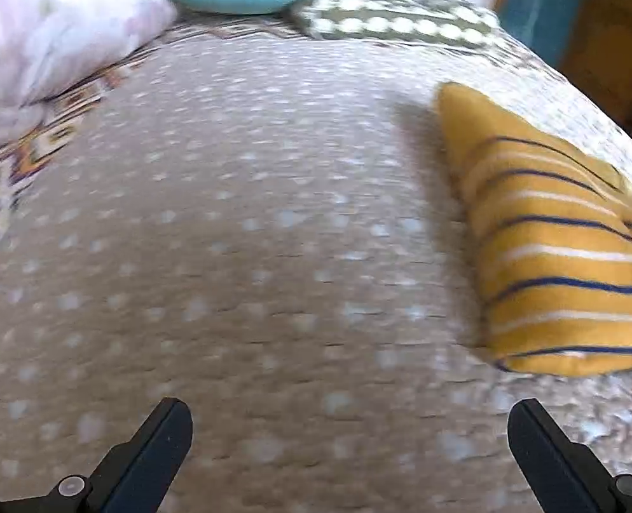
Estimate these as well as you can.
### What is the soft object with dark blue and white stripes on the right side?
A folded striped cloth or cushion

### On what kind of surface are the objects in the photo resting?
The objects are resting on a quilted, light-spotted beige cover.

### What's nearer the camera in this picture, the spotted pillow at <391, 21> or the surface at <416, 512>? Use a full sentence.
In this photo, of the spotted pillow at <391, 21> and the surface at <416, 512>, the one closer to the camera is the surface at <416, 512>.

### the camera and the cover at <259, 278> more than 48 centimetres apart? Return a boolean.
false

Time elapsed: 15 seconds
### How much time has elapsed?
15 seconds

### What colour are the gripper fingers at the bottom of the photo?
The gripper fingers are black.

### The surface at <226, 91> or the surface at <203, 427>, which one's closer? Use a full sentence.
Of the surface at <203, 427> and the surface at <226, 91>, the shallower in depth is the surface at <203, 427>.

